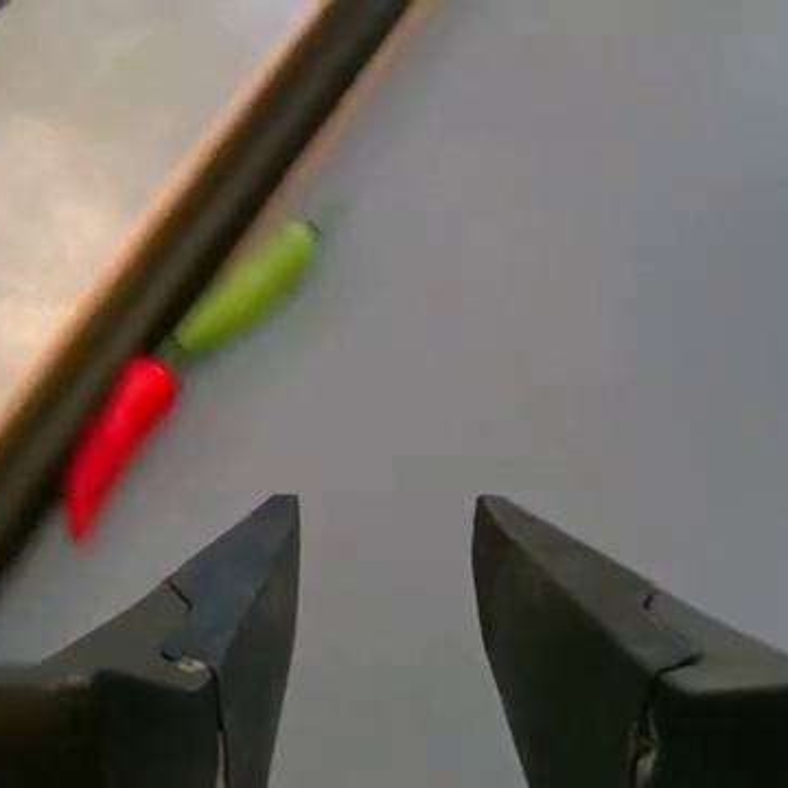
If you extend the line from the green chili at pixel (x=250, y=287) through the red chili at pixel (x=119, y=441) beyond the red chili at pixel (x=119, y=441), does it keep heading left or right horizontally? Left.
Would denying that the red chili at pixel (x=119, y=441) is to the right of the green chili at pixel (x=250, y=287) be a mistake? No.
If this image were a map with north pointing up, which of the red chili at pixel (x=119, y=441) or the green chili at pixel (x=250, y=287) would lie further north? The green chili.
